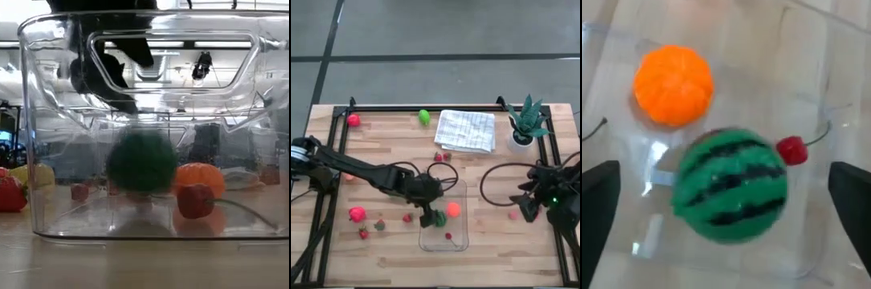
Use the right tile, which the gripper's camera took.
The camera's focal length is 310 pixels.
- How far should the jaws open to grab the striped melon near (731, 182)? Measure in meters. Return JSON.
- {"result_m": 0.064}
